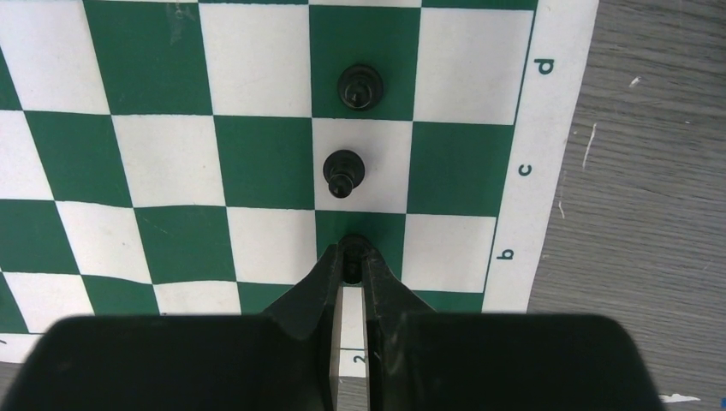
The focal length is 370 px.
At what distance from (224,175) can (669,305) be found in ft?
0.66

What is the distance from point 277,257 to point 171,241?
1.83 inches

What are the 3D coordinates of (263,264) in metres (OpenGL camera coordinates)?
(-0.042, -0.024, -0.163)

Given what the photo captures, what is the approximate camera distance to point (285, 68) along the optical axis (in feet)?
0.42

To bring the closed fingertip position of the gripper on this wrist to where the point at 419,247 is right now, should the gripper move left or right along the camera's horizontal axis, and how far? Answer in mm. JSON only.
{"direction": "right", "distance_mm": 29}

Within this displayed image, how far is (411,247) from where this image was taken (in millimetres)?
157

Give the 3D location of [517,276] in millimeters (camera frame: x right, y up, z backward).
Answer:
(69, -29, -161)

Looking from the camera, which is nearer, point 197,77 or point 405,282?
point 197,77

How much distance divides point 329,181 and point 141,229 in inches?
3.56

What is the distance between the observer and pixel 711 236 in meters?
0.15

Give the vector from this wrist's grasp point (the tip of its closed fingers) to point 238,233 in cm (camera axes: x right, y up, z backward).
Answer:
(-4.8, 0.8, -0.8)

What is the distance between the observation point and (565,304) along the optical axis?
0.547 ft

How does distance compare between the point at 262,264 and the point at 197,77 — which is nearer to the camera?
the point at 197,77

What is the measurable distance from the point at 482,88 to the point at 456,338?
116 millimetres

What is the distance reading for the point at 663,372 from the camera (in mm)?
31

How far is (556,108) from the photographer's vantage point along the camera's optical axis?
13.2cm

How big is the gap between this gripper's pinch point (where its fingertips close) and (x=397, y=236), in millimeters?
21

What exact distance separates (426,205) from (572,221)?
0.197ft

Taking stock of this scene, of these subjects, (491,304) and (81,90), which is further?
(491,304)

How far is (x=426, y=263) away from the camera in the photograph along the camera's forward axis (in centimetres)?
16.0

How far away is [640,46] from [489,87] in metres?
0.05

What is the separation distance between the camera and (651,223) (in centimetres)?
14.9

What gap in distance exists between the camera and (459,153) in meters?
0.14

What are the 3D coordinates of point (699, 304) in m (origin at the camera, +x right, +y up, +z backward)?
(0.152, -0.042, -0.164)

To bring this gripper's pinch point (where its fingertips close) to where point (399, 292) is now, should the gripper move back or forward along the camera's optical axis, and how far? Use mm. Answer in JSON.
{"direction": "back", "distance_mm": 54}
